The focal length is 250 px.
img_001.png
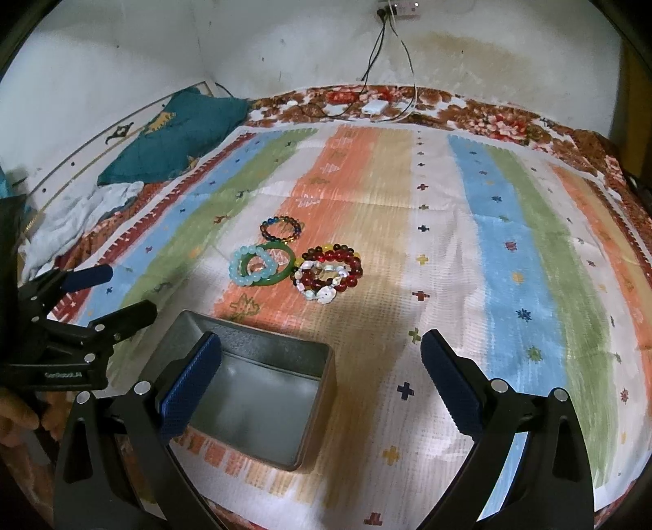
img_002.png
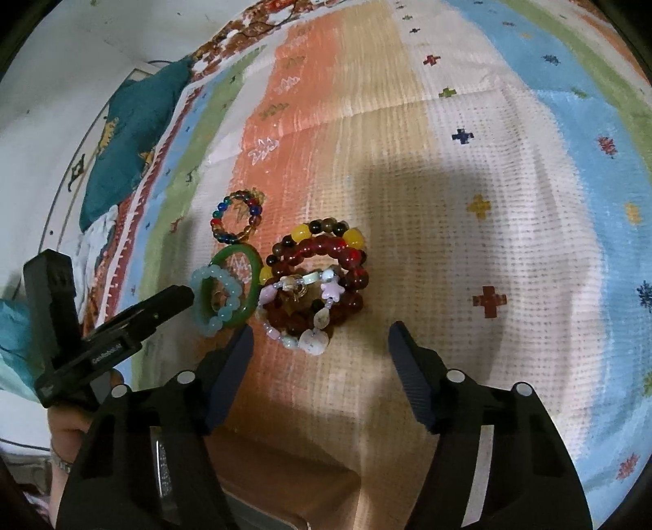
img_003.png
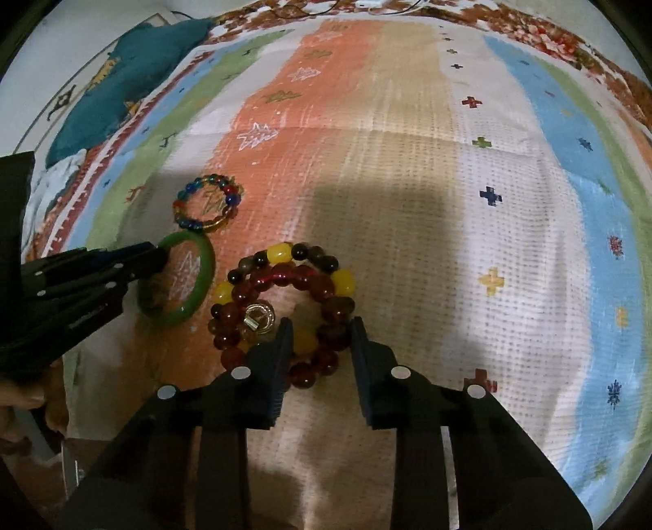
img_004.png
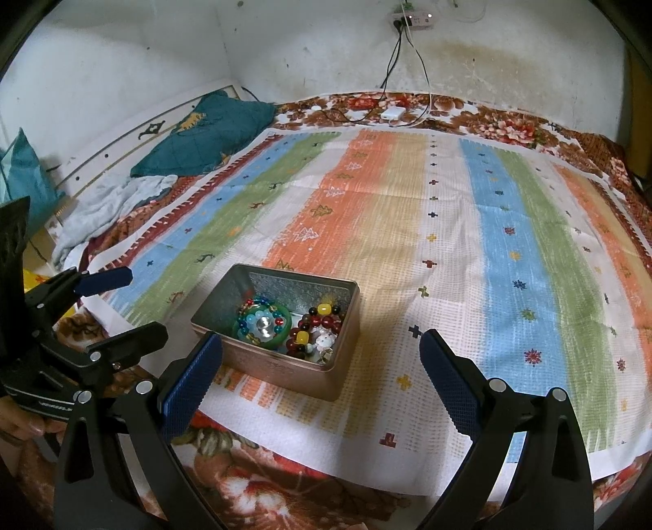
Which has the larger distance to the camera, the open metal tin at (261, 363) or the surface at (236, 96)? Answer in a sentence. That's the surface at (236, 96).
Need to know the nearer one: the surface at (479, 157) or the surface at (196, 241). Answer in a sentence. The surface at (196, 241) is closest.
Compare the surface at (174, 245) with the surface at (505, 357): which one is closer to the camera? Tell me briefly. the surface at (505, 357)
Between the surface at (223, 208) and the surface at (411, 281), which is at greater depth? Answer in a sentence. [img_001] The surface at (223, 208) is more distant.
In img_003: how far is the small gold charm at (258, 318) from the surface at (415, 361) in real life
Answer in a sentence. I get 8.4 cm.
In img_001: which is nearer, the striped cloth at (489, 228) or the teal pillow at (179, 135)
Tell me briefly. The striped cloth, I think.
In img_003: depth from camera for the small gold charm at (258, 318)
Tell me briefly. About 13.1 cm from the camera.
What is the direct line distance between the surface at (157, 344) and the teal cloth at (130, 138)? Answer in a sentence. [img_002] My estimate is 59.6 cm.
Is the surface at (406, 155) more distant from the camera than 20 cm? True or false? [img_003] false
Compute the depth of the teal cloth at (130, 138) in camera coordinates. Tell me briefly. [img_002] Roughly 45.9 cm from the viewpoint.
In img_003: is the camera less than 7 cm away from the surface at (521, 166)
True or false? false
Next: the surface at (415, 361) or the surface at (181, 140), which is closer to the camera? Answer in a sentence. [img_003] The surface at (415, 361) is nearer the lens.
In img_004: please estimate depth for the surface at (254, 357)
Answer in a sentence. I'd say 19.1 cm.
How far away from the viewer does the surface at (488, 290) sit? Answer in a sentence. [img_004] That's 26.2 cm.
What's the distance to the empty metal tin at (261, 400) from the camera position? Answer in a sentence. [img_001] It's 19.8 cm away.
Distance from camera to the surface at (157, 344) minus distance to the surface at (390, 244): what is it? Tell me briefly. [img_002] Around 8.7 cm deeper.
